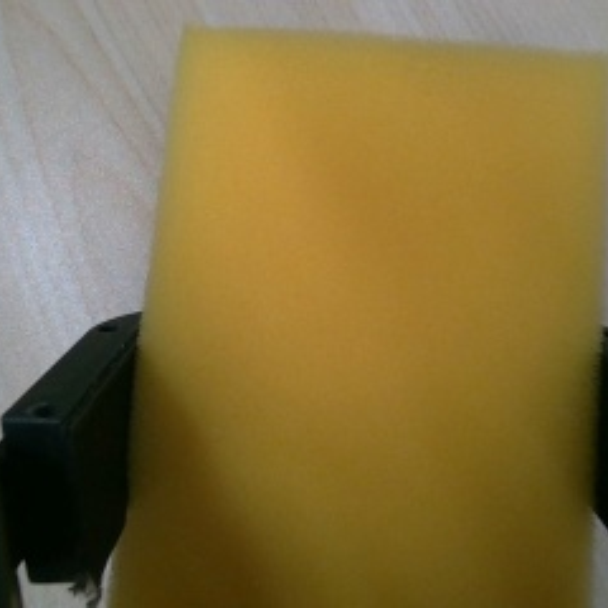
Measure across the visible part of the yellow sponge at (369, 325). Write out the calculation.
Real size ≈ 6.7 cm
Edges: (145, 316), (596, 336)
Size in the image = √((596 - 145)² + (336 - 316)²) = 451 px
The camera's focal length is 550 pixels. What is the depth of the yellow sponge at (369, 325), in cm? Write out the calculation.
Distance = focal length × real size / size in the image = 550 × 6.7 / 451 = 8.2 cm
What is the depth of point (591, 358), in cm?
8.1
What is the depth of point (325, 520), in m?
0.078
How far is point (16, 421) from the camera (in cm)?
6.3
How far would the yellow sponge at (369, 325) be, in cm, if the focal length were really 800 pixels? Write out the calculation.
Distance = focal length × real size / size in the image = 800 × 6.7 / 451 = 11.9 cm
